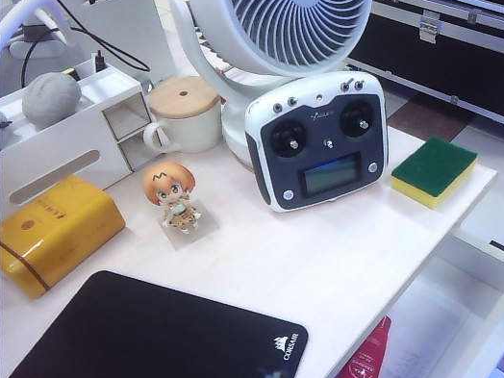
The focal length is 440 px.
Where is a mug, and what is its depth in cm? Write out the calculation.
Location: (195, 134)
Edges: (145, 141), (221, 124)
Size in the image = sqrt((221 - 145)**2 + (141 - 124)**2) = 78 px
Actual size ~ 11.2 cm
Distance from the camera = focal length * actual size / size in the image = 440 * 11.2 / 78 = 63.2 cm
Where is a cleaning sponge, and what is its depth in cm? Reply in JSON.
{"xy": [437, 167], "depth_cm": 57.9}
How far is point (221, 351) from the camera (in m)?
0.445
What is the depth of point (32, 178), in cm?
55.0
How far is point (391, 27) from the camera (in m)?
1.913
